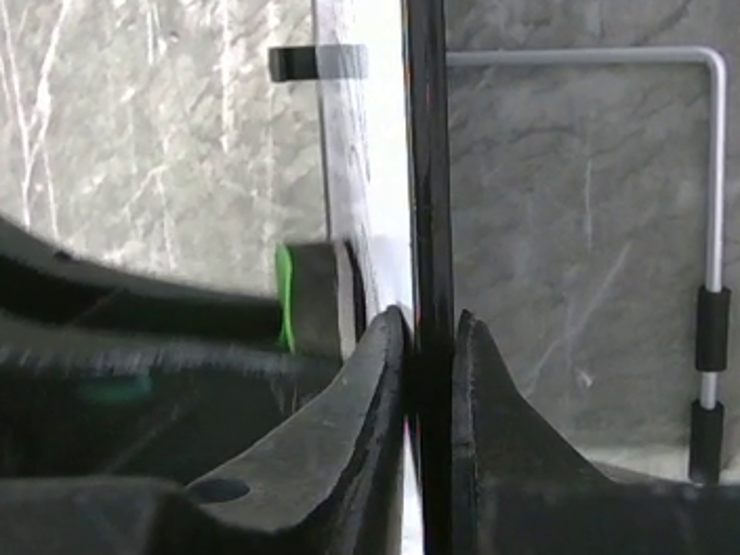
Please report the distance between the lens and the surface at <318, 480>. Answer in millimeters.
I'd estimate 80 mm.
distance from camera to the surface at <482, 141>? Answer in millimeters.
About 297 mm from the camera.
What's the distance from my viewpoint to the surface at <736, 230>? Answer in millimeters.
244 mm from the camera.
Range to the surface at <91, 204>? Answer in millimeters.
The camera is 470 mm from the surface at <91, 204>.
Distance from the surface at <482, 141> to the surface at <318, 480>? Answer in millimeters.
roughly 231 mm
